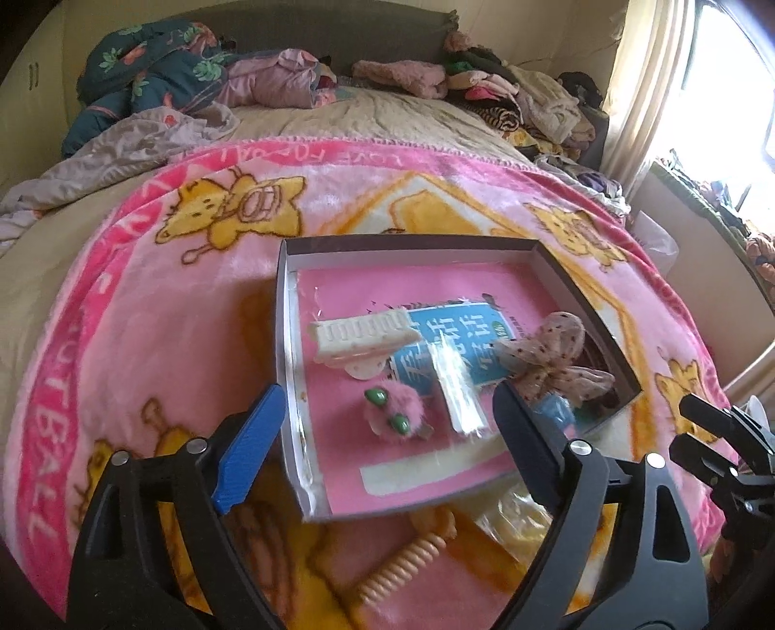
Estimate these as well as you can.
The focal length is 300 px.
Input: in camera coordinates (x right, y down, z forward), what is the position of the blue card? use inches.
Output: 3.0, 0.6, 10.4
